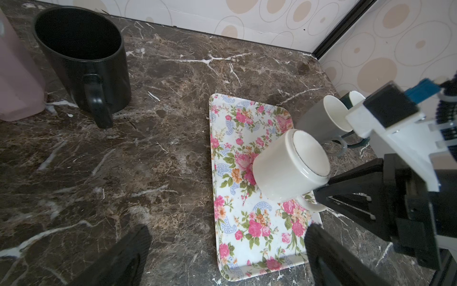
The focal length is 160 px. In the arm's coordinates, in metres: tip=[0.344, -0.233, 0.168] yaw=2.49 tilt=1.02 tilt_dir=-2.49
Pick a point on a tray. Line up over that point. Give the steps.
Tray: at (237, 223)
Spot straight below the gripper: (180, 237)
Gap right in the image: about 0.086 m
Gap up in the image: about 0.018 m
Image right, in the arm's axes = (cos(yaw), sin(yaw)) = (cos(2.49), sin(2.49)) = (-0.795, 0.606)
Image up, in the arm's axes = (-sin(yaw), cos(yaw)) = (-0.606, -0.795)
Move = gap right * image right + gap up * image up = 0.086 * (-0.795, 0.606) + 0.018 * (-0.606, -0.795) = (-0.079, 0.038) m
New position = tip + move = (0.344, -0.233) + (-0.079, 0.038) = (0.265, -0.195) m
Distance to move = sqrt((-0.079)^2 + 0.038^2) = 0.088 m
Lined up before the move (within 0.02 m)? 0.088 >= 0.02, so no
